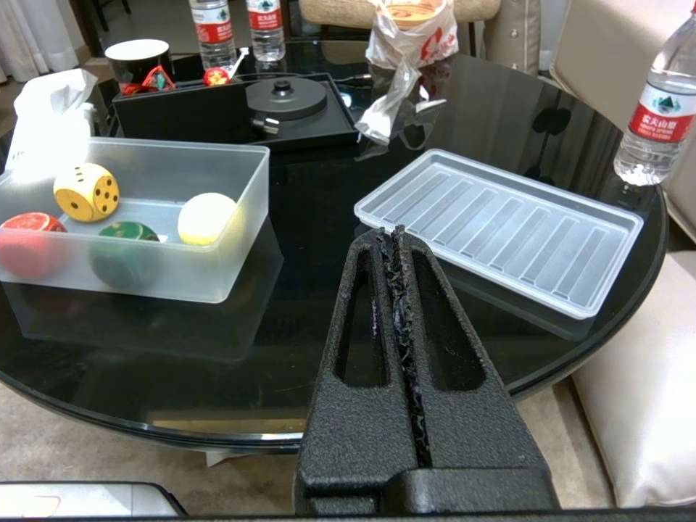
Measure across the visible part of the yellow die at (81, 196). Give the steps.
True span ≈ 6.5 cm
Edge pixels: (61, 208), (115, 179)
Span in the image = √((115 − 61)² + (208 − 179)²) = 61 px
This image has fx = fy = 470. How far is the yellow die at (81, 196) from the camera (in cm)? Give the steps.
Depth = focal length × true span / span in the image = 470 × 6.5 / 61 = 50.1 cm
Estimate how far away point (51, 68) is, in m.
2.114
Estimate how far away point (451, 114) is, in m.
0.732
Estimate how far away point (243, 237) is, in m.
0.451
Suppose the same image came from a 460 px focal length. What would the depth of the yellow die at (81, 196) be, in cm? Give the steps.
Depth = focal length × true span / span in the image = 460 × 6.5 / 61 = 49.0 cm
